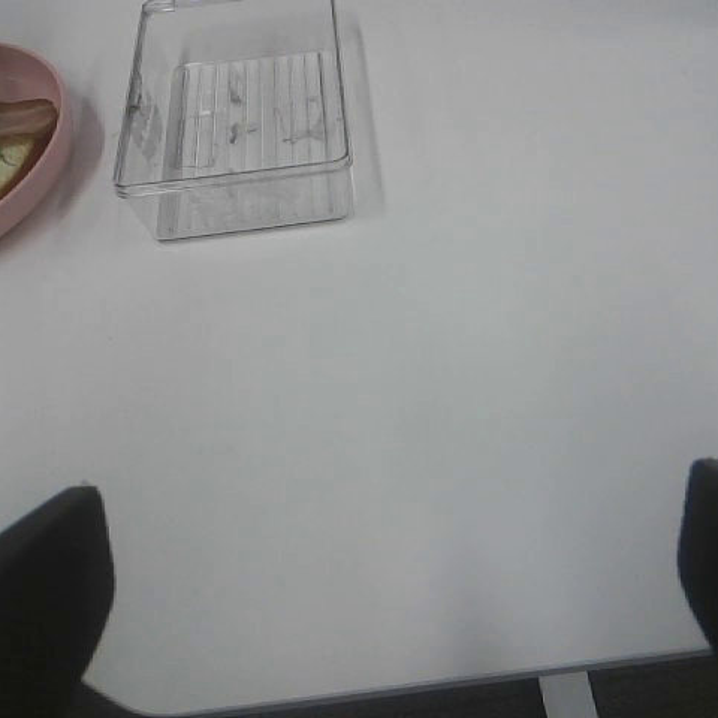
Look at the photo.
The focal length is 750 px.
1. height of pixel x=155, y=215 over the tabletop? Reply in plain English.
Relative to the tabletop, the height of pixel x=155, y=215 is 0.024 m.
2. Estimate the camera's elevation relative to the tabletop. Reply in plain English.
The lens's height over the tabletop is 0.325 m.
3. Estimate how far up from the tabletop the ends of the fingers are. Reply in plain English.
The tool tip's height over the tabletop is 0.208 m.
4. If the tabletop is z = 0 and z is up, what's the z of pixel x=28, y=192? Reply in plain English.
Relative to the tabletop, the height of pixel x=28, y=192 is 0.023 m.
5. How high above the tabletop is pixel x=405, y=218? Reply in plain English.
Measured up from the tabletop, pixel x=405, y=218 is at 0.000 m.
